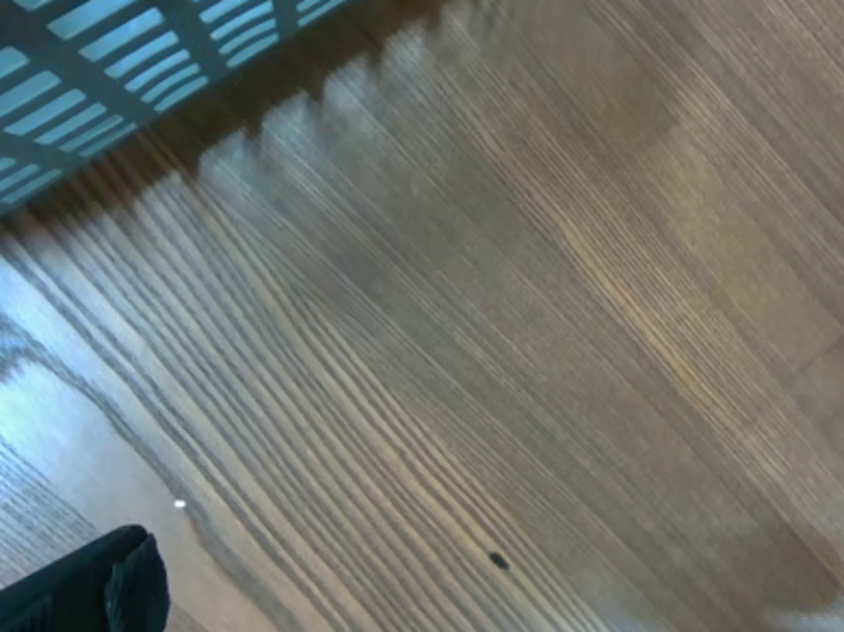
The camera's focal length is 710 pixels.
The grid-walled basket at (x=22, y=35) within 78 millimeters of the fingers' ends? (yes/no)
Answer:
No
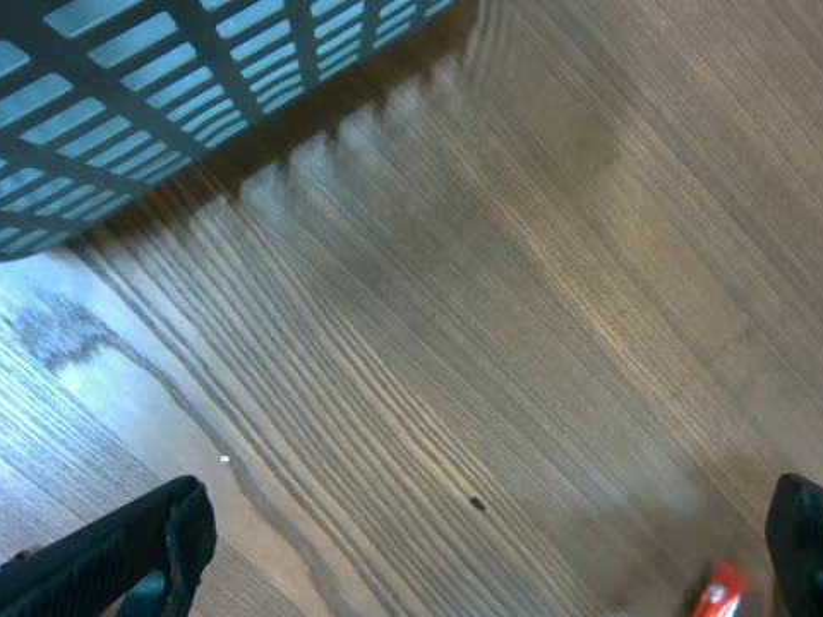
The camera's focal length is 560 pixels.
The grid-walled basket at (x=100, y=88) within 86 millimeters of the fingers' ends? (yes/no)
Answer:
No
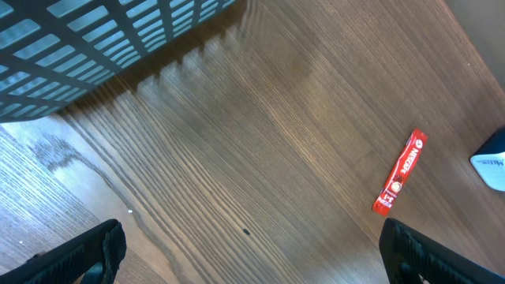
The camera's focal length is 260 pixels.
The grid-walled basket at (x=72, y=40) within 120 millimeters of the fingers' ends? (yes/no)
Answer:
No
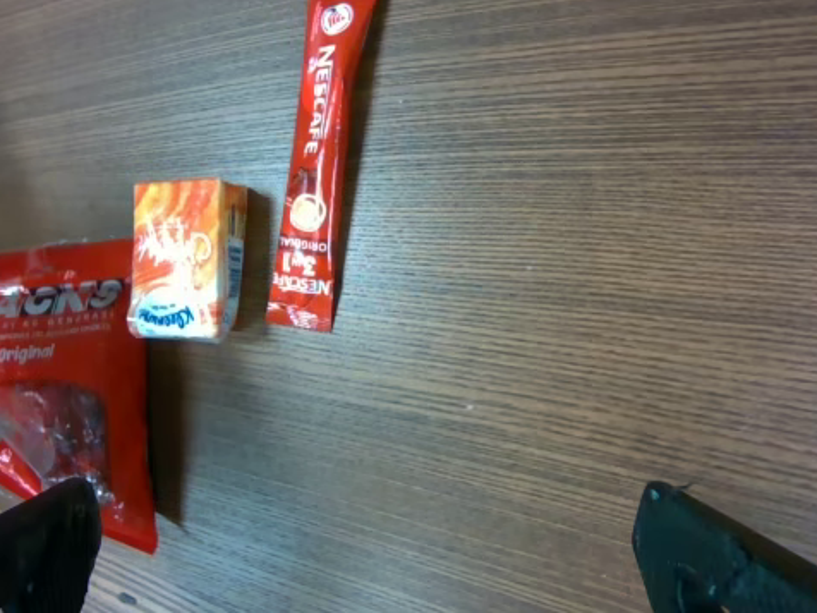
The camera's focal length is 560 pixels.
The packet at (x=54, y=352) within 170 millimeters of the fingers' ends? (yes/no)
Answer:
No
